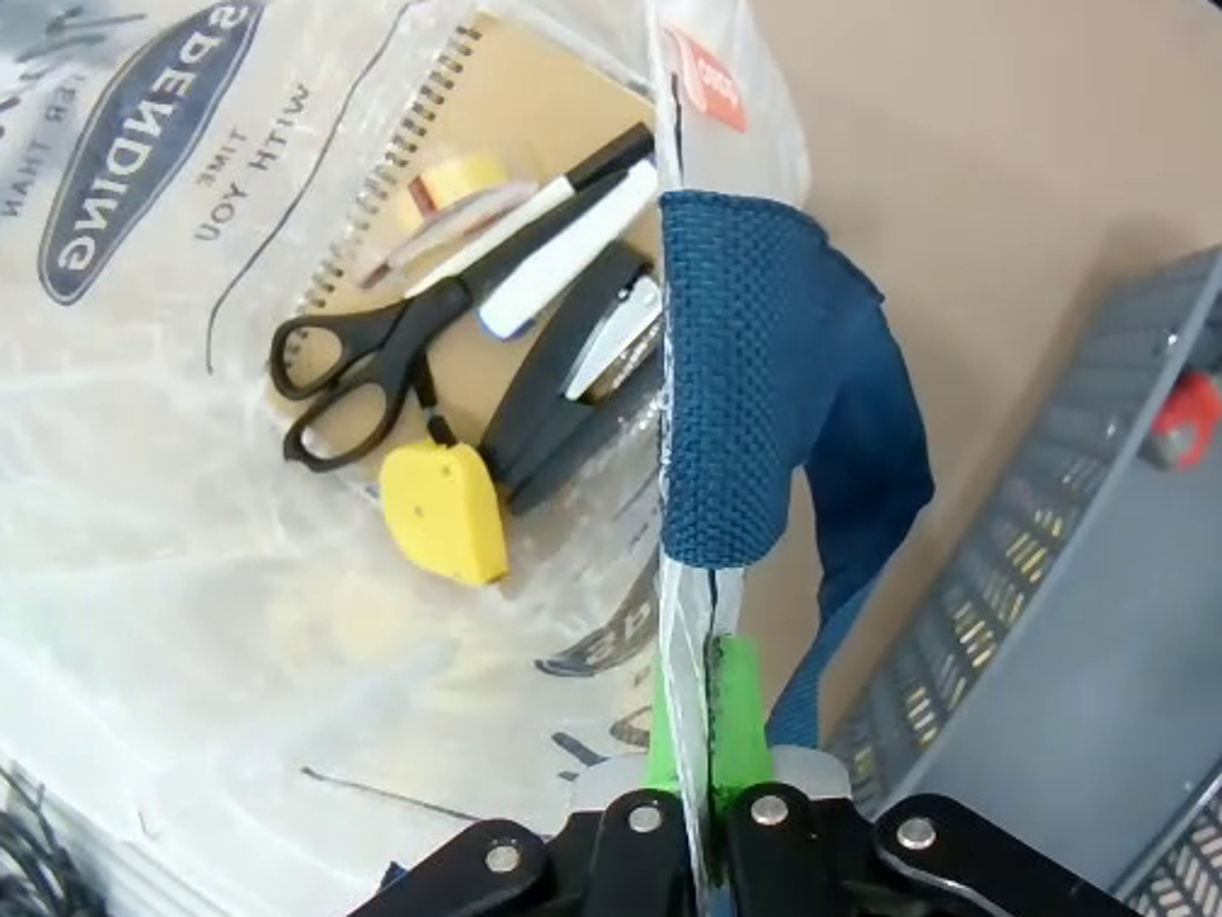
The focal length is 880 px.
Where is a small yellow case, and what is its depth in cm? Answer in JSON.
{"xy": [437, 488], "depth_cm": 35.0}
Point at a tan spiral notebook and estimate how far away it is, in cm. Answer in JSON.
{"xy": [507, 93], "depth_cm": 36.6}
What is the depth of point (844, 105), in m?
0.345
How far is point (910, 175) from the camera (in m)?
0.347
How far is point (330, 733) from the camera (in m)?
0.441
